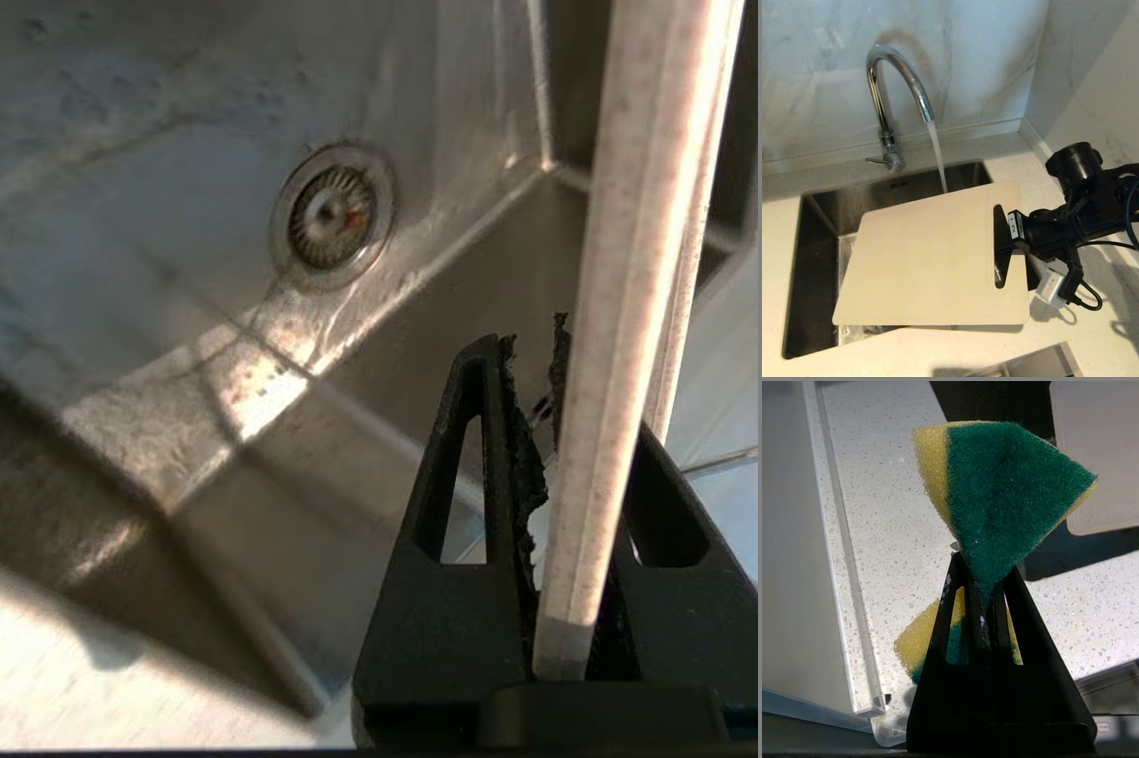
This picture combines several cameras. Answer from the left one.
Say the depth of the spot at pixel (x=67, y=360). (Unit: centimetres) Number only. 43
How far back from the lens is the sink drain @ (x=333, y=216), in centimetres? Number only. 51
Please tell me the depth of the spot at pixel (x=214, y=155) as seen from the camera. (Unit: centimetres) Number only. 42
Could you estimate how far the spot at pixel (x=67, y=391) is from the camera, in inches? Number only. 17
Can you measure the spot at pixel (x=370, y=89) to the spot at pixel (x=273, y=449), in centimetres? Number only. 28
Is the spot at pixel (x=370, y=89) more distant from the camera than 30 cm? yep
